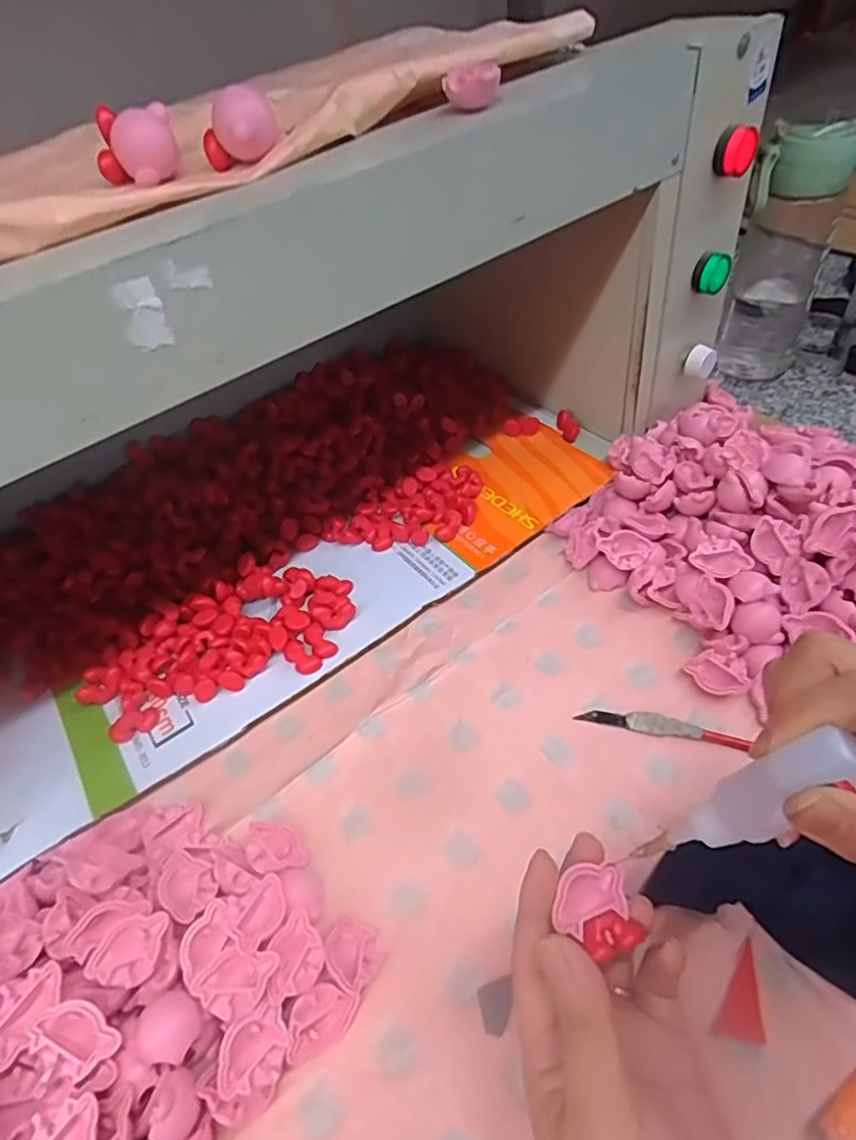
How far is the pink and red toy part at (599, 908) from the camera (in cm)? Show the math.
Edges: (603, 862), (603, 966)
Real size: about 4.1 cm
Apparent size = 966 - 862 = 104 px
Focal length: about 620 px
Distance = focal length * real size / apparent size = 620 * 4.1 / 104 = 24.4 cm
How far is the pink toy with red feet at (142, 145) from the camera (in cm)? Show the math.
Edges: (151, 103), (150, 187)
Real size: about 3.9 cm
Apparent size = sqrt((151 - 150)^2 + (187 - 103)^2) = 84 px
Distance = focal length * real size / apparent size = 620 * 3.9 / 84 = 28.8 cm
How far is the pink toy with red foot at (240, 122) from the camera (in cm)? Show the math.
Edges: (242, 84), (242, 164)
Real size: about 3.7 cm
Apparent size = 164 - 84 = 80 px
Distance = focal length * real size / apparent size = 620 * 3.7 / 80 = 28.7 cm
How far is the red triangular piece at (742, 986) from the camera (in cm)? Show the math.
Edges: (749, 940), (720, 1036)
Real size: about 4.5 cm
Apparent size = sqrt((749 - 720)^2 + (1036 - 940)^2) = 100 px
Distance = focal length * real size / apparent size = 620 * 4.5 / 100 = 27.9 cm
